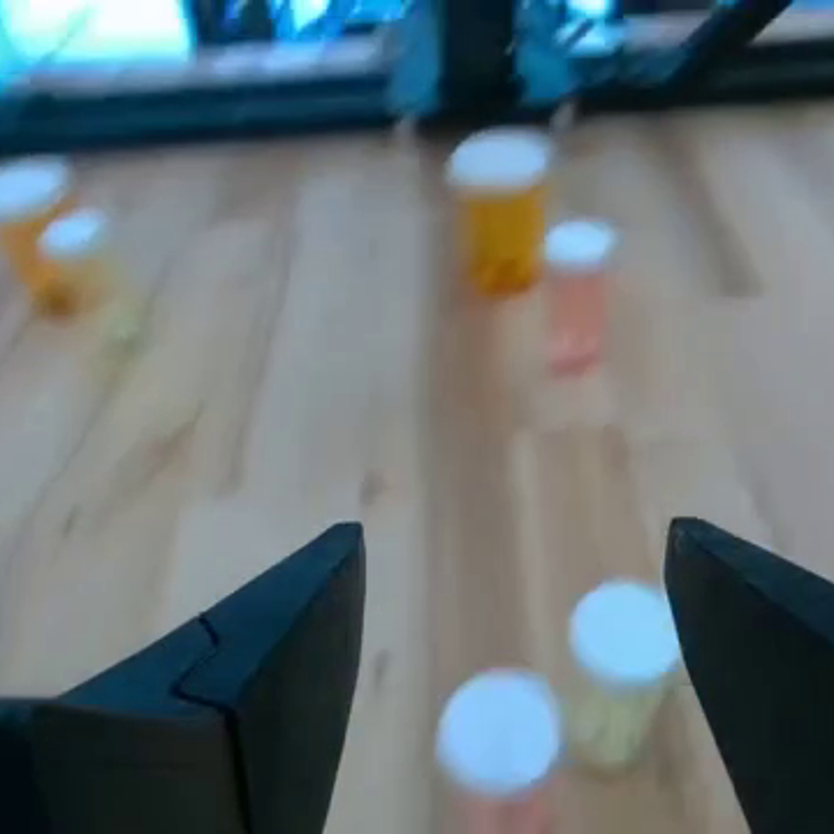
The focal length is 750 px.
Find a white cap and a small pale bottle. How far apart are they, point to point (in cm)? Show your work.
White cap: pixel (501, 714), depth ~ 16.7 cm
Small pale bottle: pixel (626, 647), depth ~ 17.6 cm
Difference across the image ~ 3.3 cm
Depth difference = 17.6 - 16.7 = 0.9 cm
Total distance = sqrt(difference across the image**2 + depth difference**2) = sqrt(3.3**2 + 0.9**2) = 3.4 cm
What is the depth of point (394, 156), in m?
0.496
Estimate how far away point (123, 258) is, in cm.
43.0
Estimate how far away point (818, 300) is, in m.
0.361
